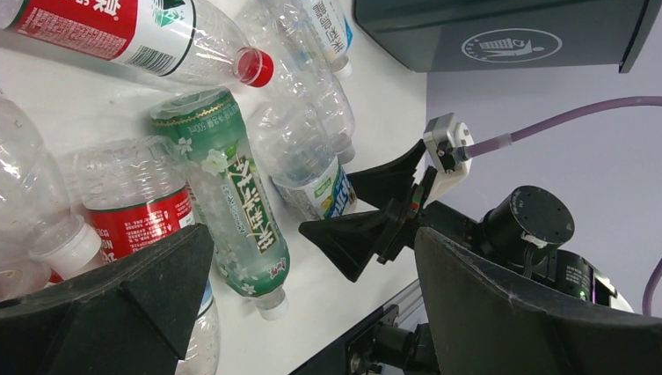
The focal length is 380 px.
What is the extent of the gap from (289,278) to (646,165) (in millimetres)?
677

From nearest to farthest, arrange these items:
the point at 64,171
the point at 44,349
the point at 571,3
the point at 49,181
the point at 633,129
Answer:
the point at 44,349
the point at 49,181
the point at 64,171
the point at 571,3
the point at 633,129

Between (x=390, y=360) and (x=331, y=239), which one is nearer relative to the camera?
(x=331, y=239)

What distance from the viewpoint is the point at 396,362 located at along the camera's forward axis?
24.46 inches

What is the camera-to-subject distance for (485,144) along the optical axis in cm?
32.7

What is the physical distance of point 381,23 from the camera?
544 mm

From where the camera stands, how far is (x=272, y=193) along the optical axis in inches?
16.49

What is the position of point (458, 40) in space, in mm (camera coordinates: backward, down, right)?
(-558, -213, 185)

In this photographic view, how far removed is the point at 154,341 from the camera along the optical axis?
100 mm

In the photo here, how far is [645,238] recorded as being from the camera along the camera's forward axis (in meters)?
0.70

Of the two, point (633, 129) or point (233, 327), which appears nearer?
point (233, 327)

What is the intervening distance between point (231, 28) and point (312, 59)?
4.37 inches

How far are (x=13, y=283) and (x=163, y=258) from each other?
0.14 m

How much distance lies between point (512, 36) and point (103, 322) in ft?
1.88

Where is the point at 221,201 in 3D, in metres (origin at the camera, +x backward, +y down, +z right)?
(-0.294, 0.010, -0.085)

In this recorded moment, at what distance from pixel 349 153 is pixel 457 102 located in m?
0.46

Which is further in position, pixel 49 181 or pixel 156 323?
pixel 49 181

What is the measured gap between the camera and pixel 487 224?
0.34 meters

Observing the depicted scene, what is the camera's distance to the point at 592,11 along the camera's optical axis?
0.43 meters

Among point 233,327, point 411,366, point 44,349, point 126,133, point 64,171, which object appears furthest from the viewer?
point 411,366

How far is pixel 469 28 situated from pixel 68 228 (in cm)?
50.4

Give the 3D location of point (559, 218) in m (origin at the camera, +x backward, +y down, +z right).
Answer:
(-0.316, 0.026, 0.189)

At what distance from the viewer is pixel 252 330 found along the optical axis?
40.1 cm
